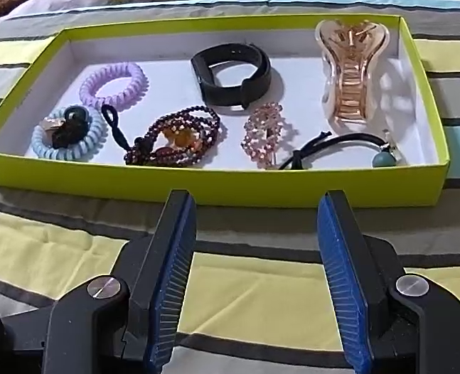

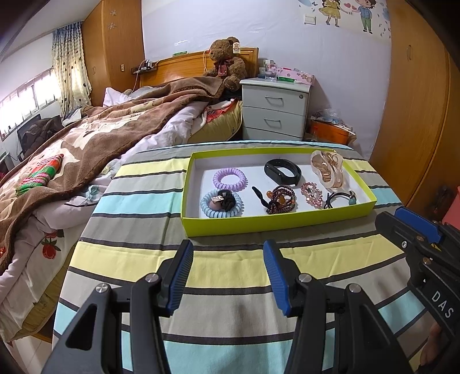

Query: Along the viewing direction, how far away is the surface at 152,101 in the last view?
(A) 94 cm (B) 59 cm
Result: A
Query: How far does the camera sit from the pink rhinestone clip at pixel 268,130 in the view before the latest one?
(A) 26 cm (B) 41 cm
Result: A
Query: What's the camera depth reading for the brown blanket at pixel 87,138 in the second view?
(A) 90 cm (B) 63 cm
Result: B
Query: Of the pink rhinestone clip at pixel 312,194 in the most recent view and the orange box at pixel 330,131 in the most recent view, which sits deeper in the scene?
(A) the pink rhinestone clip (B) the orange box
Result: B
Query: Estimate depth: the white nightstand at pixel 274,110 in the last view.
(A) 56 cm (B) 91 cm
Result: B
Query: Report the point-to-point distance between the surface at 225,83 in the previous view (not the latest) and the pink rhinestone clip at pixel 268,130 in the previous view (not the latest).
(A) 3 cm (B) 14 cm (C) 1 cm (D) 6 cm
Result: D
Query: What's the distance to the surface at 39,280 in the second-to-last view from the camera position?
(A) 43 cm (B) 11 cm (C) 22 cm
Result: C
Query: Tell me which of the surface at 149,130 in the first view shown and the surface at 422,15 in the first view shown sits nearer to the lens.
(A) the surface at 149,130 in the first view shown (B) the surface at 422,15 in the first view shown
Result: A
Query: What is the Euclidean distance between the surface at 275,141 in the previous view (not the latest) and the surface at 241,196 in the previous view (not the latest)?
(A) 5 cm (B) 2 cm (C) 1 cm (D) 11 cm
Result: A
